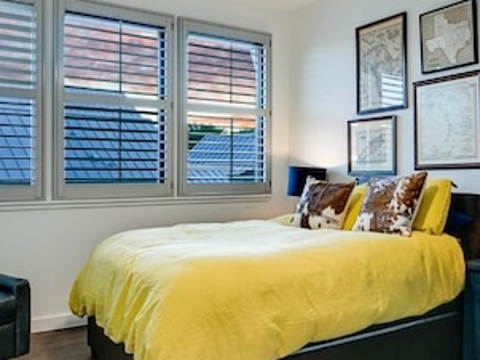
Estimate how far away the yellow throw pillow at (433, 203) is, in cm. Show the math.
Opposite edges: (444, 178), (427, 233)
Physical size ≈ 37.1 cm
Size in pixels = √((444 - 427)² + (233 - 178)²) = 58 px
Focal length ≈ 510 px
Depth = focal length · physical size / size in pixels = 510 · 37.1 / 58 = 326.2 cm
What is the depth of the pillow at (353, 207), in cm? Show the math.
Opposite edges: (361, 184), (346, 230)
Physical size ≈ 35.2 cm
Size in pixels = √((361 - 346)² + (230 - 184)²) = 48 px
Depth = focal length · physical size / size in pixels = 510 · 35.2 / 48 = 374.0 cm
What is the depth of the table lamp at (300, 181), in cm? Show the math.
Opposite edges: (287, 179), (326, 179)
Physical size ≈ 35.4 cm
Size in pixels = 326 - 287 = 39 px
Depth = focal length · physical size / size in pixels = 510 · 35.4 / 39 = 462.9 cm
